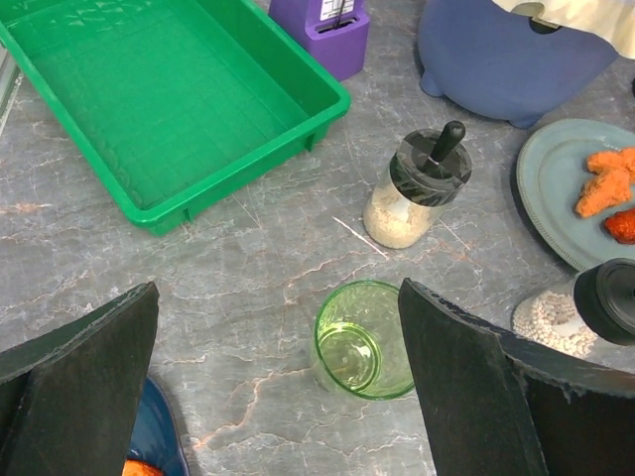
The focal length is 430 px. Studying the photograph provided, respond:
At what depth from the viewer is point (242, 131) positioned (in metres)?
0.461

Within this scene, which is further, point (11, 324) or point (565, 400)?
point (11, 324)

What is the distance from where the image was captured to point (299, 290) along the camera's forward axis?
399 mm

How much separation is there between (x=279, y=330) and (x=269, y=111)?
9.72 inches

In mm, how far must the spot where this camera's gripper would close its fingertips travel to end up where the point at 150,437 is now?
237

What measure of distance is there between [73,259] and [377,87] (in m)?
0.391

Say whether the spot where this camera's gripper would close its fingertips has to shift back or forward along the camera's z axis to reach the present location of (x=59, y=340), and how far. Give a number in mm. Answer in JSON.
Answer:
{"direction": "back", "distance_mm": 60}

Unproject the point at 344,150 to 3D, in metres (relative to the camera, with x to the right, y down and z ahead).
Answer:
(0.029, -0.097, 0.479)

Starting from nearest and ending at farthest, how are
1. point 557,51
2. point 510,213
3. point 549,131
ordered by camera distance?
point 557,51 < point 510,213 < point 549,131

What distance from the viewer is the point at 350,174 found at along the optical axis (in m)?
0.465

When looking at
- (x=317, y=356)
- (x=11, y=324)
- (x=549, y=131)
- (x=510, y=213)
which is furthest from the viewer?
(x=549, y=131)

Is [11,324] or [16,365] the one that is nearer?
[16,365]

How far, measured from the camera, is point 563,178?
1.643 ft

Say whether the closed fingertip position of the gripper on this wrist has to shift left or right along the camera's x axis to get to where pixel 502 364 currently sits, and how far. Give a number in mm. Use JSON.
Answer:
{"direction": "right", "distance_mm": 49}

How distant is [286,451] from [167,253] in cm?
20.2

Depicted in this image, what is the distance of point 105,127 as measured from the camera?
17.07 inches

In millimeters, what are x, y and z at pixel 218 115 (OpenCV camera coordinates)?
(-110, -135, 464)

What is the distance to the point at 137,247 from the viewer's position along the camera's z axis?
38.9 cm

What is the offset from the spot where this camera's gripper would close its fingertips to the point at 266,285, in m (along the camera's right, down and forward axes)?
(-0.034, 0.024, 0.247)

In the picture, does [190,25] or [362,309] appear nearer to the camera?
[362,309]

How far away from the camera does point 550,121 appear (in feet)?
1.810

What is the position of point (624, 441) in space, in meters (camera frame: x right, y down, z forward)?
(0.038, 0.026, 0.056)

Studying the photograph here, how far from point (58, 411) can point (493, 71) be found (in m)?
0.482

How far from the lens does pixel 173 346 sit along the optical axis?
0.357 meters

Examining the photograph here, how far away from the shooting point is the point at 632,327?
31.8 cm

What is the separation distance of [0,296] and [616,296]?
1.614 ft

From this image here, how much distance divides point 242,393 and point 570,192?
1.350 ft
